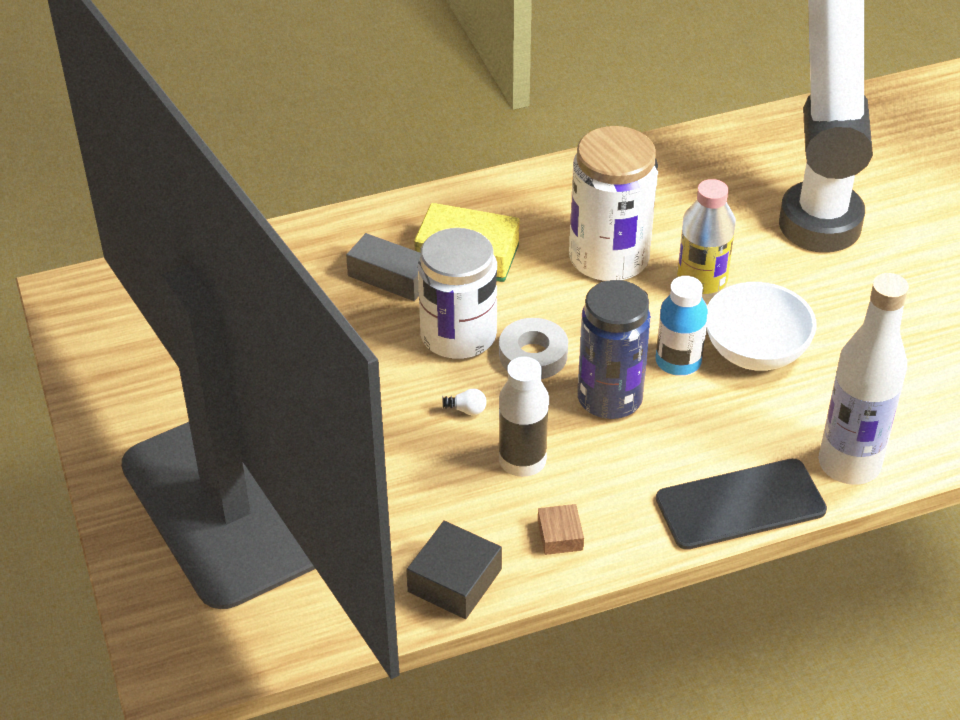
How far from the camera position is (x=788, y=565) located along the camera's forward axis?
7.929 ft

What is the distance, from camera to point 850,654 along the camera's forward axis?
7.582 ft

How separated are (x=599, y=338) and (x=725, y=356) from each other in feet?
0.557

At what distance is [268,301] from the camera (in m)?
1.254

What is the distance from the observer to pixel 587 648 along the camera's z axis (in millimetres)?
2320

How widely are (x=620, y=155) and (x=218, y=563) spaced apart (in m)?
0.574

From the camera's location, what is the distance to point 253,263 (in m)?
1.250

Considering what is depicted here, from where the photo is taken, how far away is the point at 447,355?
1719 millimetres

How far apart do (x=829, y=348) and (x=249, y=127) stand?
1.644 m

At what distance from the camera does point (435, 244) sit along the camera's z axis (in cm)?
167.3

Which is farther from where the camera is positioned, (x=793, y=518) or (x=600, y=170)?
(x=600, y=170)

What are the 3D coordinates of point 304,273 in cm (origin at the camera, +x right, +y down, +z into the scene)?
(-12.0, -5.9, 116.6)

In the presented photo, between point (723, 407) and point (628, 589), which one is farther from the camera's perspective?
point (723, 407)

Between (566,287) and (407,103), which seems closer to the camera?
(566,287)

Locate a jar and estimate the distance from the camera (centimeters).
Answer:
(457, 293), 165.5 centimeters

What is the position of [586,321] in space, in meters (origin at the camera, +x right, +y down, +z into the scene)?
(0.100, -0.036, 1.598)

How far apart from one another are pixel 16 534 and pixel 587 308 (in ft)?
3.951

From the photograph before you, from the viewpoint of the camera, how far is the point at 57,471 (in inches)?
100.20
